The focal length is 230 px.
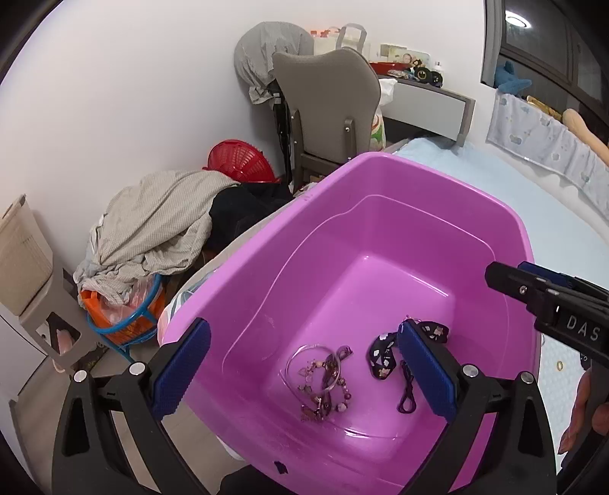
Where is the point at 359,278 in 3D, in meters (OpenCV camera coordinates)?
(0.090, 0.039, 0.378)

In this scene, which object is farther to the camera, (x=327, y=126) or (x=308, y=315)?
(x=327, y=126)

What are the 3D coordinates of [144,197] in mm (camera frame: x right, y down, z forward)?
(-598, -213, 700)

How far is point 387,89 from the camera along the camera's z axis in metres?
0.651

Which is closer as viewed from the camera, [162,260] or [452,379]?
[452,379]

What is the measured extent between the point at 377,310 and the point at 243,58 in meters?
1.188

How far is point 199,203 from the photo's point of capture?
731 millimetres

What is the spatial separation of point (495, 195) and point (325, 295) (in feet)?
2.356

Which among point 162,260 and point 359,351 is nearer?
point 359,351

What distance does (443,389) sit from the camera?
0.201ft

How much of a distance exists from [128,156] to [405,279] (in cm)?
109.7

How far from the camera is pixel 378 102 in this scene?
1.997 feet

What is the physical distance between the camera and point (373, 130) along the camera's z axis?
0.777 meters

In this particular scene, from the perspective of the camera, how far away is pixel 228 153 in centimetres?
91.5

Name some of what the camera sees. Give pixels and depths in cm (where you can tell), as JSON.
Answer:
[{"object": "purple plastic tub", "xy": [414, 182], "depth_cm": 29.3}, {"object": "silver bangle", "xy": [304, 354]}, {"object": "red basket", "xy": [239, 160], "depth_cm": 91.3}, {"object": "dark flowered strap", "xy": [382, 360], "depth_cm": 27.4}, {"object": "grey chair", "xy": [327, 99], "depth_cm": 69.3}, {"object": "beaded bracelet", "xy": [327, 396]}]

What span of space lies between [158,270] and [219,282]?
66.3 cm

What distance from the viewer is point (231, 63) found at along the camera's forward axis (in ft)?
2.711

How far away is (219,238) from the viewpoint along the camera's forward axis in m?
0.710
